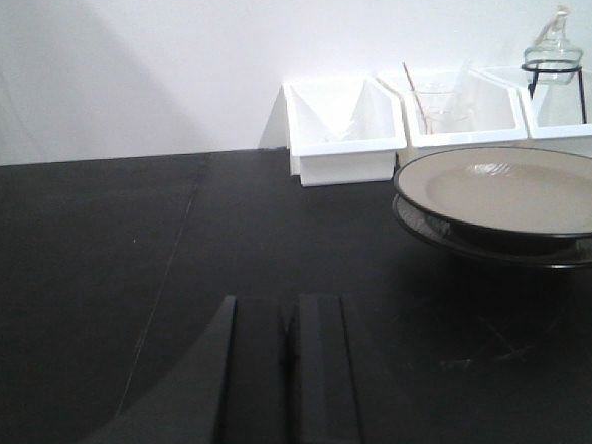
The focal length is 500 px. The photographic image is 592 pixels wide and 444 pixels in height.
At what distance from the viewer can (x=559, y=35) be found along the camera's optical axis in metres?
0.718

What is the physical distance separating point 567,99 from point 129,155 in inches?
28.57

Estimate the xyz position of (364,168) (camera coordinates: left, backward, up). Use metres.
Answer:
(-0.096, -0.694, 0.075)

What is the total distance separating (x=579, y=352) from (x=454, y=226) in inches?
5.01

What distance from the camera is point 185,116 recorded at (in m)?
0.860

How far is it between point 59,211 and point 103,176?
0.131 m

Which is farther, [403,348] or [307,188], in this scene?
[307,188]

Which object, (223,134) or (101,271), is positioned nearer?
(101,271)

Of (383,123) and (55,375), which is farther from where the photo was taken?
(383,123)

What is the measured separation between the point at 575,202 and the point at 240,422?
497 millimetres

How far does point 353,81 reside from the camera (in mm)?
844

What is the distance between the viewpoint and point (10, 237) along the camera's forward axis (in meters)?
0.610

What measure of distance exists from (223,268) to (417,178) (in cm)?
22.4

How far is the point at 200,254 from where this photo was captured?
54.1cm

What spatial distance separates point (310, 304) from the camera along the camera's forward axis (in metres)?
0.114

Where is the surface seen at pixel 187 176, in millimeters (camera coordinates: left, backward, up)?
(168, -766, 70)

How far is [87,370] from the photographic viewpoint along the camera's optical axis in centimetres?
38.5

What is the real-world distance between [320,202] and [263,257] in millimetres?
150

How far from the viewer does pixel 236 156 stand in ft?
2.789

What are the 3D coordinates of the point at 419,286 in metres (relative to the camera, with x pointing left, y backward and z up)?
(-0.113, -0.460, -0.059)

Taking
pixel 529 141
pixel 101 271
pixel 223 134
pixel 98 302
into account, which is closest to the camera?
pixel 98 302

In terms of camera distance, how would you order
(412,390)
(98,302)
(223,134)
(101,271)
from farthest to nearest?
1. (223,134)
2. (101,271)
3. (98,302)
4. (412,390)

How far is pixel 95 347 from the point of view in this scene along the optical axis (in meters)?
0.409
